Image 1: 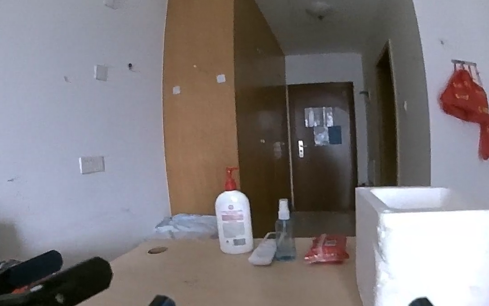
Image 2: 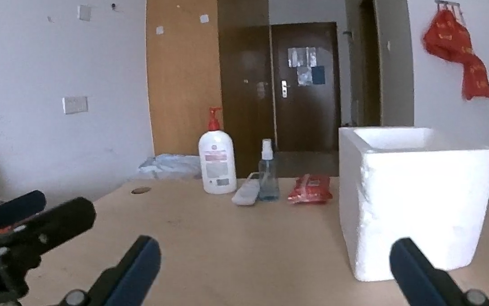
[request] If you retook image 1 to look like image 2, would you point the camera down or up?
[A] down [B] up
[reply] A
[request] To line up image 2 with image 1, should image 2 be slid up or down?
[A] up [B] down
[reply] B
